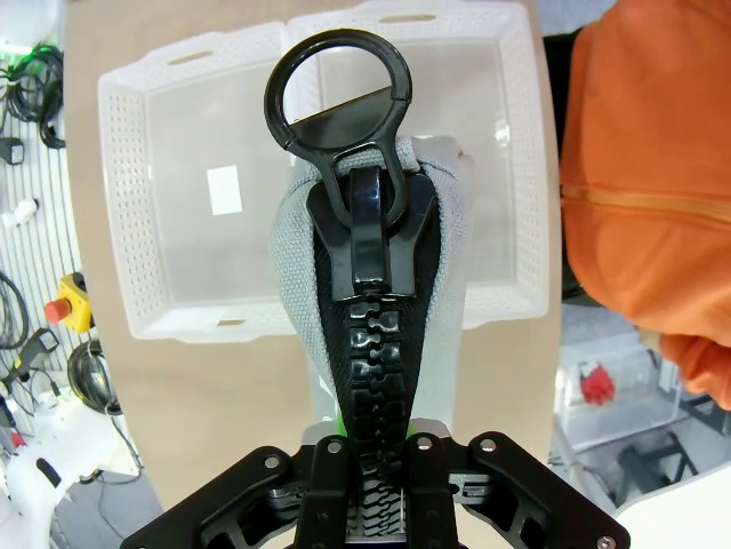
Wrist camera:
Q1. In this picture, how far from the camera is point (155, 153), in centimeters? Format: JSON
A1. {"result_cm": 42.1}

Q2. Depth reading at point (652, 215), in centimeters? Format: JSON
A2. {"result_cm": 30.0}

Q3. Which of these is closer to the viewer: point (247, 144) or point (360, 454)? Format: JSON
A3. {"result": "point (360, 454)"}

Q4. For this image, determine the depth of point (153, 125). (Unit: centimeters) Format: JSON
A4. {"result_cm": 41.3}

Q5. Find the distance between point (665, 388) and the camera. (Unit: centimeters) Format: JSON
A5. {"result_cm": 132.2}

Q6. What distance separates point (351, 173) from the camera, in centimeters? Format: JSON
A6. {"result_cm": 11.7}

